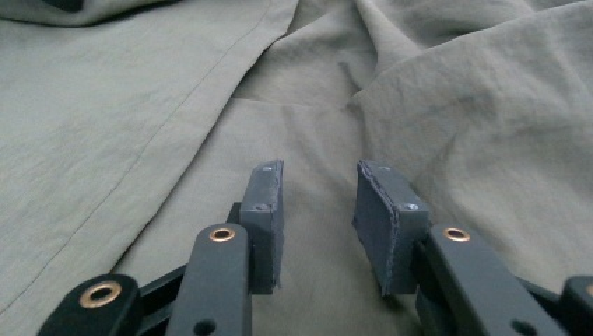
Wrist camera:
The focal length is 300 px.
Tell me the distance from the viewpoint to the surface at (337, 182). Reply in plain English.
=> Looks like 0.144 m.
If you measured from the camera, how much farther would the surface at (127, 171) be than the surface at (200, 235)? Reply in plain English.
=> About 0.086 m further away.
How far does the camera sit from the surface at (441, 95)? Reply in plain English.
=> Close to 0.135 m.
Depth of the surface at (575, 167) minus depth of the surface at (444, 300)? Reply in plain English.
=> My estimate is 0.046 m.
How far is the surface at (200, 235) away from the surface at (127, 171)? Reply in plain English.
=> Around 0.108 m, point to point.
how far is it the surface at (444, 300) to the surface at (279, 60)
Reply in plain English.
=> Around 0.173 m.
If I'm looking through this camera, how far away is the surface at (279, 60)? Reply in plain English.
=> Depth: 0.200 m.
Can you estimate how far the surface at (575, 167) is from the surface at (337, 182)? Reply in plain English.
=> They're about 0.089 m apart.
